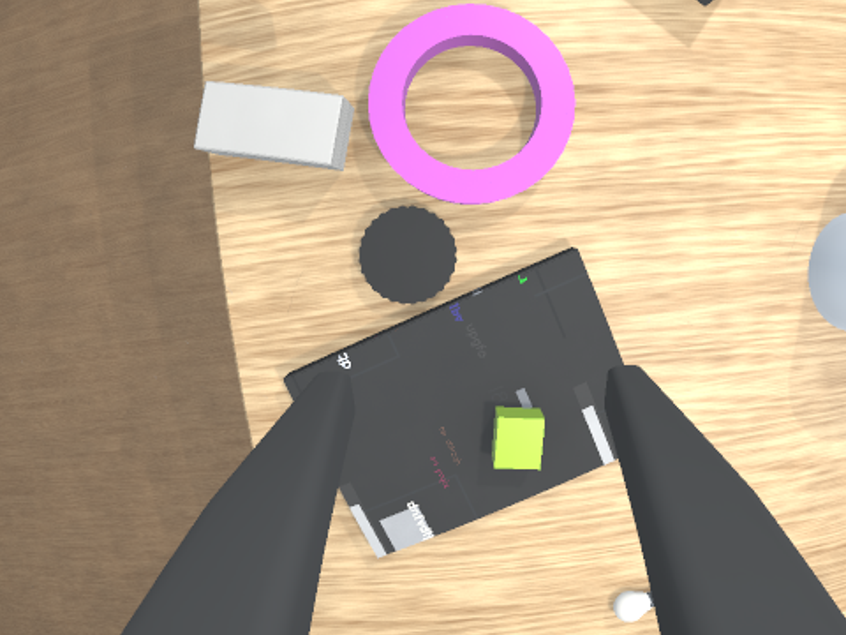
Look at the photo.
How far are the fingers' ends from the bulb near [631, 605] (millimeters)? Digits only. 338
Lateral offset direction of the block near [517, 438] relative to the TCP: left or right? right
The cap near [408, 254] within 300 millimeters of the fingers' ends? yes
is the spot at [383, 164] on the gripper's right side no
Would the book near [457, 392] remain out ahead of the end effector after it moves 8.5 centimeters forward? yes
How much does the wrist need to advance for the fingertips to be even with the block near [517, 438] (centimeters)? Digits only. 17.0
